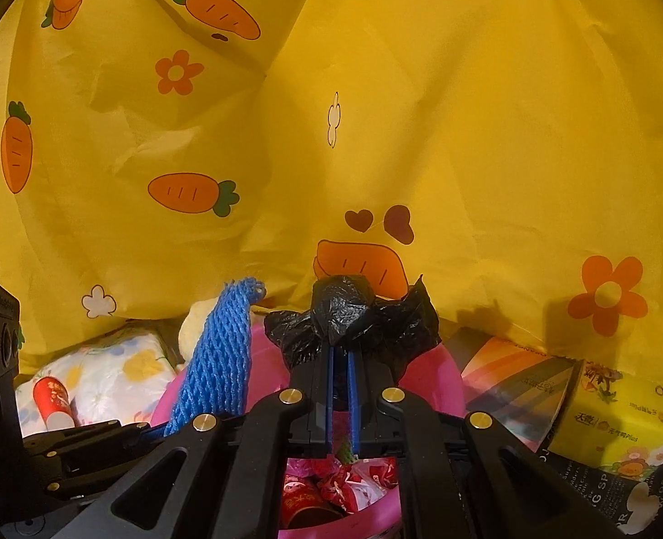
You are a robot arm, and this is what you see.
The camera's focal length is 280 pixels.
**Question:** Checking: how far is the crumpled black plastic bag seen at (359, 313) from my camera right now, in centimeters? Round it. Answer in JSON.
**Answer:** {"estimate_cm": 11}

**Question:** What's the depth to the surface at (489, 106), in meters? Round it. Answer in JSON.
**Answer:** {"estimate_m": 0.18}

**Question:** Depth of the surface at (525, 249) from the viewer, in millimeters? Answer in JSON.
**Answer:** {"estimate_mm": 215}

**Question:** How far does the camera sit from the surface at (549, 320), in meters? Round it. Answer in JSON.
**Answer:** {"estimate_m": 0.21}

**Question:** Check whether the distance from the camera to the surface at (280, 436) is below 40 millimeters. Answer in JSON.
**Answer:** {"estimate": false}

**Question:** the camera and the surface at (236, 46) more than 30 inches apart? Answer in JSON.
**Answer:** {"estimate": false}

